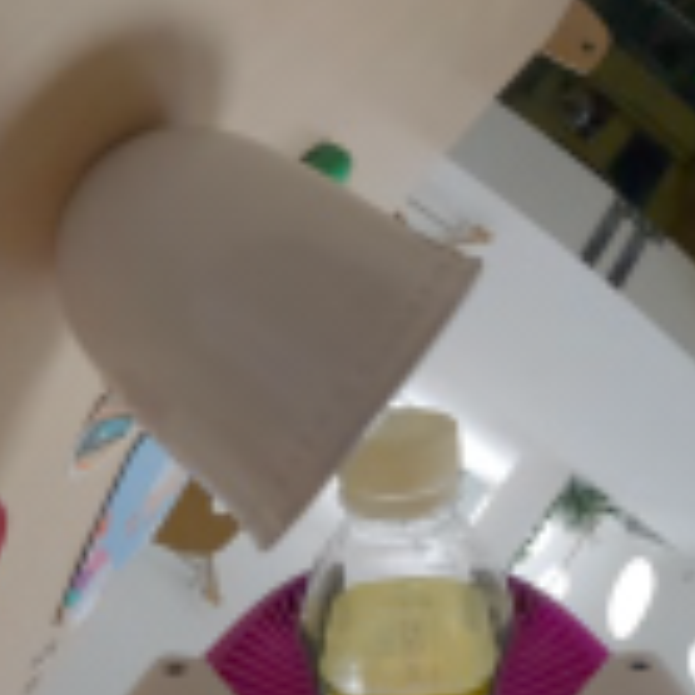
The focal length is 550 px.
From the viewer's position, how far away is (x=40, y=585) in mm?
337

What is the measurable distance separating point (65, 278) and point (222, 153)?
5.6cm

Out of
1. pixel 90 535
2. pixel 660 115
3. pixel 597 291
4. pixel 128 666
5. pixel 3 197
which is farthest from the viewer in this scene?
pixel 660 115

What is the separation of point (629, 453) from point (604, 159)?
414.2cm

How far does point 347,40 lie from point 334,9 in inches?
1.31

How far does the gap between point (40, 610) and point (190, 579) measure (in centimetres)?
348.5

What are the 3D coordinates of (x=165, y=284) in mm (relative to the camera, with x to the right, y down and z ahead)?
(-43, -15, 123)

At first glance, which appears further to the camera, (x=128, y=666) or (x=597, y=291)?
(x=597, y=291)

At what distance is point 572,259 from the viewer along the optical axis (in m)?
3.39

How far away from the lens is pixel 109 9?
0.10 m

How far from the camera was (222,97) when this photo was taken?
0.18 metres

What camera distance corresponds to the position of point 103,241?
0.421 ft

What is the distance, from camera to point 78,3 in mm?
89

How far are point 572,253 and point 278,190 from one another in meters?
3.62

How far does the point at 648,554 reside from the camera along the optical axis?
6813 millimetres

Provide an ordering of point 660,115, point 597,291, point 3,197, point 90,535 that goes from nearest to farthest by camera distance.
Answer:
point 3,197 → point 90,535 → point 597,291 → point 660,115

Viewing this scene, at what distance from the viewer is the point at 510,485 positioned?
7.21 metres

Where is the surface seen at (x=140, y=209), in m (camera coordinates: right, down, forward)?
(-0.052, -0.034, 0.126)

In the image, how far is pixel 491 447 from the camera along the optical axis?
7.47 m

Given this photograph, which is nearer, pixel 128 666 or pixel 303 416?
pixel 303 416

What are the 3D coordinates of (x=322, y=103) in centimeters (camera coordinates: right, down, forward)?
(-1.5, -12.2, 25.5)

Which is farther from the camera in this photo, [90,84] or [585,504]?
[585,504]

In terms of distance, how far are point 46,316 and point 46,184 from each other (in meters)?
0.06
